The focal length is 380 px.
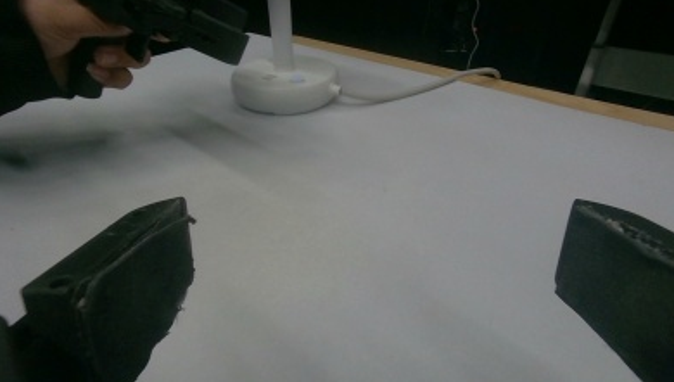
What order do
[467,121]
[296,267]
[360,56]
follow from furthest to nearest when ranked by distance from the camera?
[360,56]
[467,121]
[296,267]

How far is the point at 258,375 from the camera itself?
16.4cm

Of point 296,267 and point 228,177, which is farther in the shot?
point 228,177

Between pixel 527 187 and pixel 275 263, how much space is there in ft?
0.630

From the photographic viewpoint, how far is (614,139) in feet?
1.104

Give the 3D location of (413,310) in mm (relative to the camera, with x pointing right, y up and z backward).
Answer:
(39, -61, -191)

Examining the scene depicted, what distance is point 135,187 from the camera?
0.281 meters

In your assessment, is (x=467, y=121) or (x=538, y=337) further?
(x=467, y=121)

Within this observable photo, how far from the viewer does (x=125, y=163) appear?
30.8 centimetres

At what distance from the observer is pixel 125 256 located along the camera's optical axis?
2.59 inches

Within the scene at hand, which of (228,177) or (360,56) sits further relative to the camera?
(360,56)

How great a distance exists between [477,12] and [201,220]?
111.9 cm

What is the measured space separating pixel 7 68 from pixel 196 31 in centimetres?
14.1

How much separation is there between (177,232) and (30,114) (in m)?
0.425

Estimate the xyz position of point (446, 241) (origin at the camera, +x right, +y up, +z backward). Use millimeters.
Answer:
(68, -31, -232)

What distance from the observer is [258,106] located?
0.376 metres

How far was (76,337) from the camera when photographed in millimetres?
57

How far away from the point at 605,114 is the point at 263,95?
0.343 m

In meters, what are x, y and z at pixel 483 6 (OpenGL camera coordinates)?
(0.419, 0.532, -1.078)

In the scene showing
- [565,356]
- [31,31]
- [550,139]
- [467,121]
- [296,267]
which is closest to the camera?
[565,356]

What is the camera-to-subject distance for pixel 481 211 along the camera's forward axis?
0.255m

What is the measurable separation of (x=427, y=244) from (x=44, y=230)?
248mm

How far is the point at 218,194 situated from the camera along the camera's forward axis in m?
0.272
